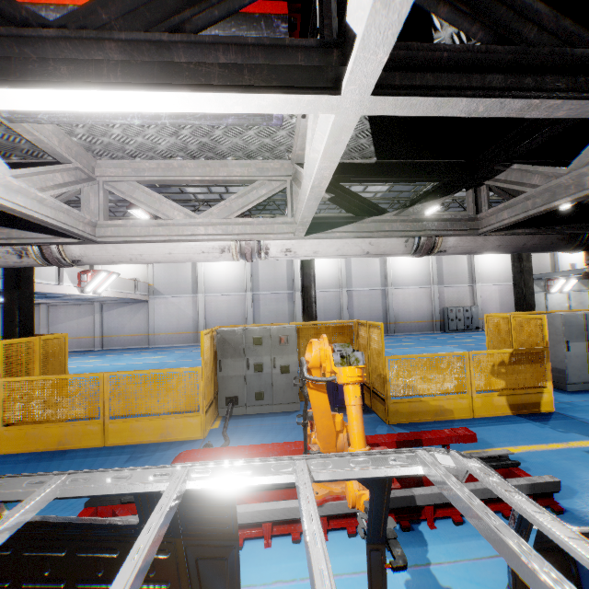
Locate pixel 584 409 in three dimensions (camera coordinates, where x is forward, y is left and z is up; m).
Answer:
(6.91, -6.81, -2.71)

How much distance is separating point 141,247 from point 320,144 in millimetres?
2271

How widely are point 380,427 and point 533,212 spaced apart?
17.4 ft

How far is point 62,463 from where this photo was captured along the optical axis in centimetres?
541

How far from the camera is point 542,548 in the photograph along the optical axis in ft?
6.31

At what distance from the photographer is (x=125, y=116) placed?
68.8 inches

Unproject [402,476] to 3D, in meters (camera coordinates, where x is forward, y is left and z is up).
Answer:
(1.52, -0.56, -0.94)

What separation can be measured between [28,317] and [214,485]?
8735mm

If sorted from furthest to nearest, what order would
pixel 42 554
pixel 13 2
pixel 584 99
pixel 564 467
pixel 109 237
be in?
pixel 564 467 > pixel 109 237 > pixel 42 554 > pixel 584 99 > pixel 13 2

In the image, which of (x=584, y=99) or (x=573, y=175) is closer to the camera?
(x=584, y=99)

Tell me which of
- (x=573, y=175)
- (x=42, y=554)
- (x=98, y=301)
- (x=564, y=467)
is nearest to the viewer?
(x=42, y=554)

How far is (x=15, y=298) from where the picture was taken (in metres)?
7.27

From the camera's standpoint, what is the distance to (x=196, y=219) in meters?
2.93

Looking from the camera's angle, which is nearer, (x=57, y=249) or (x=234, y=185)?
(x=57, y=249)

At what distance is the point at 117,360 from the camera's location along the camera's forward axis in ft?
57.7

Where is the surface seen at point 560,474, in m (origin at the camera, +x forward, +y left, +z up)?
(4.44, -4.00, -2.71)

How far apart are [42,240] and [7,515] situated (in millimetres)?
2428

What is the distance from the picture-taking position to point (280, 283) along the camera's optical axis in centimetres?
2477

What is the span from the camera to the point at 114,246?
9.84 feet

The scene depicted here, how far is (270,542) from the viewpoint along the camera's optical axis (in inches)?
132

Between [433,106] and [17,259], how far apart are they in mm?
3855

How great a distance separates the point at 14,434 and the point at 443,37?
8864mm

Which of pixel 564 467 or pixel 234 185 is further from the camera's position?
pixel 234 185
